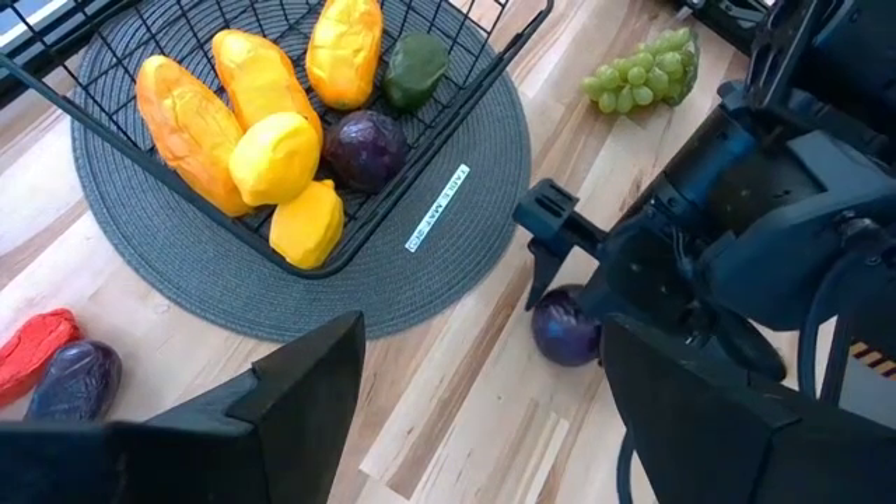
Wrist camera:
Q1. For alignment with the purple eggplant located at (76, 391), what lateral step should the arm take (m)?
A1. Left 0.235 m

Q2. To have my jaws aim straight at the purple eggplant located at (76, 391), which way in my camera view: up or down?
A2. Down

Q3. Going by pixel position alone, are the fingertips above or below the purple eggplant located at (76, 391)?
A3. Above

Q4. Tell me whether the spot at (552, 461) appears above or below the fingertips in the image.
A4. Below

